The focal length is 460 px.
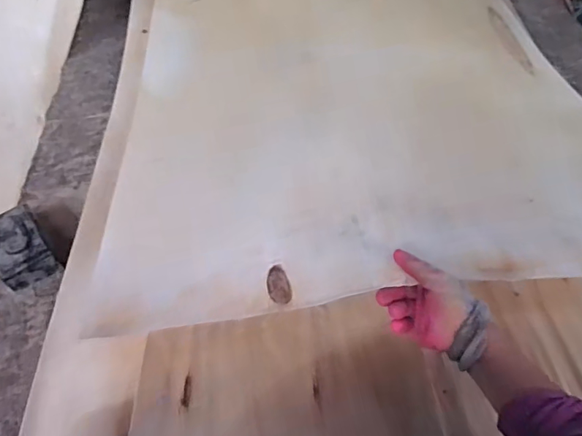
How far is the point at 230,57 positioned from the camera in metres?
0.994

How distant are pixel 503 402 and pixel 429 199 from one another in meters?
0.259

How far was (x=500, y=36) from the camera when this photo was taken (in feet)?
3.171

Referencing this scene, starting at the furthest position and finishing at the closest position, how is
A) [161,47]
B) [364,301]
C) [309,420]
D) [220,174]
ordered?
[161,47], [220,174], [364,301], [309,420]

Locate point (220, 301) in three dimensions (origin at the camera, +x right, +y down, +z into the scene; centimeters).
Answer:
(-8.2, 9.7, 55.7)

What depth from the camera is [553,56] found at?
3.489 ft

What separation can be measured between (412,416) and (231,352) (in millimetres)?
224

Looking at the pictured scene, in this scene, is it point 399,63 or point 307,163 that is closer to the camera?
point 307,163

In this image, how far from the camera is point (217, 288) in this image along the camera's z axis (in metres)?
0.570

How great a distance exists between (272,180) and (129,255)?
8.86 inches

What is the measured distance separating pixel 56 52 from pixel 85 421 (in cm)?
79.5

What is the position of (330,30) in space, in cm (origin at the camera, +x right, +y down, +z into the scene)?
(9.3, -45.1, 104.6)

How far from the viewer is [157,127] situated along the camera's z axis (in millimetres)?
797

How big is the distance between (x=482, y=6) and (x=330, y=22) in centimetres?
36.8

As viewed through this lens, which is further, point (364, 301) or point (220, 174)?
point (220, 174)

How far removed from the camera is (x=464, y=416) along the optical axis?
0.538 meters

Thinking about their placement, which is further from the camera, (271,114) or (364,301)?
(271,114)

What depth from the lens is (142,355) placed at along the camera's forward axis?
589 mm

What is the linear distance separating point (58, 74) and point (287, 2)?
1.837 ft

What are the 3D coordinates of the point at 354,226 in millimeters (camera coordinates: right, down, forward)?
(85, 10, 601)

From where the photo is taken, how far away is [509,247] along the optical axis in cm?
58.1

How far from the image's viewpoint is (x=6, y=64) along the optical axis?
107.5 centimetres

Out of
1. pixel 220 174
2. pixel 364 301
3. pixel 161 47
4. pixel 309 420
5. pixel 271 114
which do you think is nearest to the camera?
pixel 309 420
